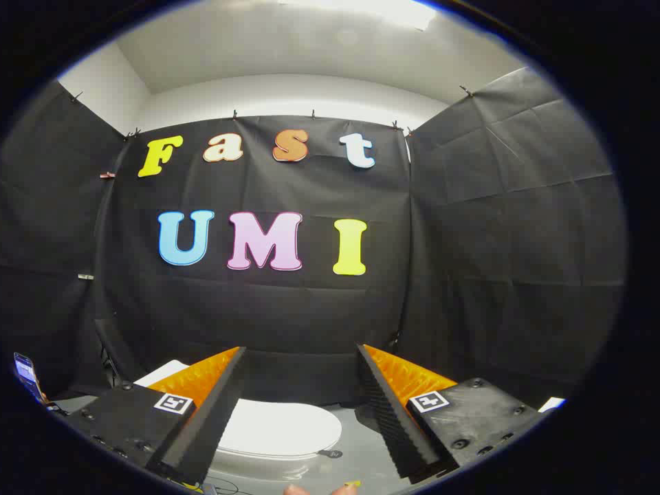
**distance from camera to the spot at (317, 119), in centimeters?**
123.9cm

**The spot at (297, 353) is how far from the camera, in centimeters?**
105.4cm

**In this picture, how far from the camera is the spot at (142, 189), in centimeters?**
96.7cm

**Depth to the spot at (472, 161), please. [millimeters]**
847mm

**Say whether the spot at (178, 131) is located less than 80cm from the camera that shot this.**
nope

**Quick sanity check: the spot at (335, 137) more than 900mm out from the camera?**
yep

